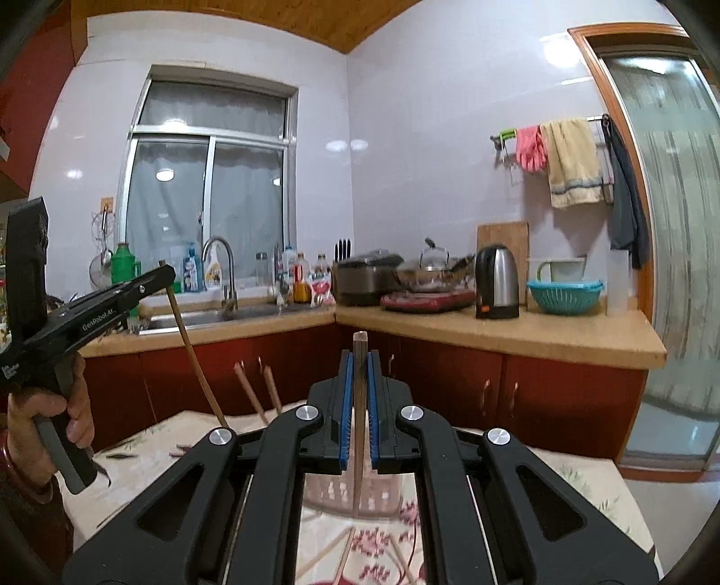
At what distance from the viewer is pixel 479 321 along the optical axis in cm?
78.0

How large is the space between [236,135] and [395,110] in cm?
103.0

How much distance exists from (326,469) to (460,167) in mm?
1431

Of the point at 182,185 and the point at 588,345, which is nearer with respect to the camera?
the point at 588,345

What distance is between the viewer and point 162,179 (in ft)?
4.216

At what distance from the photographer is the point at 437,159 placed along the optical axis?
52.25 inches

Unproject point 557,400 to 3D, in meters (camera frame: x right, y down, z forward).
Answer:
(0.458, 0.257, 0.488)

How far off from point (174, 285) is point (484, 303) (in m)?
1.403

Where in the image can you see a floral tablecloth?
(588, 492)

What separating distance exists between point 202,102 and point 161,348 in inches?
66.78

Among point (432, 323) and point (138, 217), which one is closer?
point (432, 323)

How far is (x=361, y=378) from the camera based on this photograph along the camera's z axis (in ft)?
0.383

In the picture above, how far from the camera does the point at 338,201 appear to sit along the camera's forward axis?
6.015ft

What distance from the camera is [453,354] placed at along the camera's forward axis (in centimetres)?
71.3

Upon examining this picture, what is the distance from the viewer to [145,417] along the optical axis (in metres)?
0.656

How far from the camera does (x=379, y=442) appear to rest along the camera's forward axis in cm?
7.2

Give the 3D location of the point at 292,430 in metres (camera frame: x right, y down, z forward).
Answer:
(-0.020, 0.040, 0.071)

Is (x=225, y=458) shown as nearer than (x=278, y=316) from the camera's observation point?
Yes
